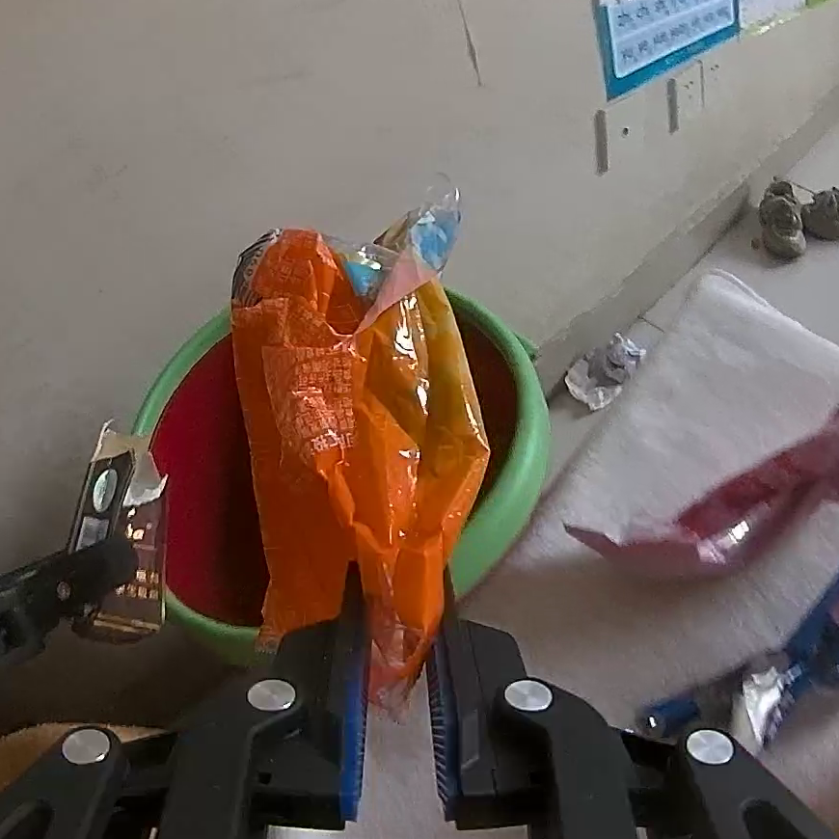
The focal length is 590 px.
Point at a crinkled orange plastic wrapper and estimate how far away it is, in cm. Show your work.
Pixel: (367, 442)
Endpoints: (253, 475), (488, 452)
Size in the image = √((488 − 253)² + (475 − 452)²) = 236 px
Actual size ≈ 5.2 cm
Depth = focal length × actual size ÷ size in the image = 590 × 5.2 ÷ 236 = 13.0 cm
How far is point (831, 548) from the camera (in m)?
0.217
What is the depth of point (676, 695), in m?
0.208
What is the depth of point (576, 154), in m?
0.615
